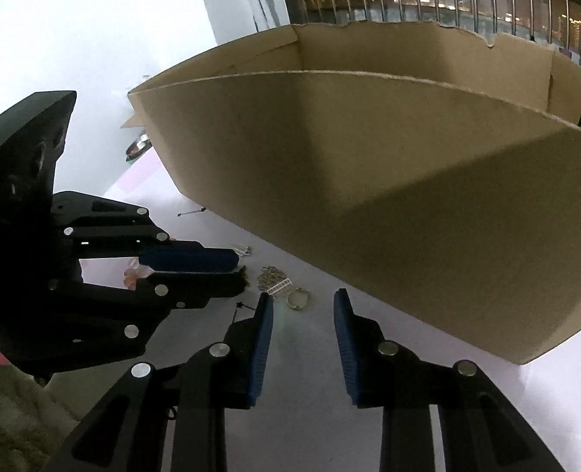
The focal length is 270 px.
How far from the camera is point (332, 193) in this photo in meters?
0.10

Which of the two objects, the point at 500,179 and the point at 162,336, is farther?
the point at 162,336

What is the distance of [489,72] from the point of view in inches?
6.15

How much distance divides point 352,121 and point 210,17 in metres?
1.31

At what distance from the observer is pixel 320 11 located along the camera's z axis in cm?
172.6

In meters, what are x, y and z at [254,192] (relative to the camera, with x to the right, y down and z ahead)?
(-0.019, -0.024, 0.143)

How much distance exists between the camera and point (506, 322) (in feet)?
0.26

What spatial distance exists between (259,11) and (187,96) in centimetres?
138.8

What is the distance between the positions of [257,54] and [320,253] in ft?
0.79

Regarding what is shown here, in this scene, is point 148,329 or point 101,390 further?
point 101,390

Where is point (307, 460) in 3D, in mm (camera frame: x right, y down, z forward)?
(7, 110, 95)

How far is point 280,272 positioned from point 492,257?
0.12 m

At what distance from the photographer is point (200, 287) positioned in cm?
14.1

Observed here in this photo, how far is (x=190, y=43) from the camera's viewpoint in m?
1.03

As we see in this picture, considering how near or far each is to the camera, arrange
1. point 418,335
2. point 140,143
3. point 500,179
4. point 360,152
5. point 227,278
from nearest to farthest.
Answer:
1. point 500,179
2. point 360,152
3. point 418,335
4. point 227,278
5. point 140,143

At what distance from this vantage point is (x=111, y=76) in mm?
1023

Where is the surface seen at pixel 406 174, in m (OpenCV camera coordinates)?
(0.033, -0.018, 0.070)

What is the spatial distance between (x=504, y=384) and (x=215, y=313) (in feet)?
0.58

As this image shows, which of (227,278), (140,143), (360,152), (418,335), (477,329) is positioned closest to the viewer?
(360,152)

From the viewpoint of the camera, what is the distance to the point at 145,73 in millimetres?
1179

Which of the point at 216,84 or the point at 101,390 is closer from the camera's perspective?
the point at 216,84

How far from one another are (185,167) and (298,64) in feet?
0.70

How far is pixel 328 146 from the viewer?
0.269 feet
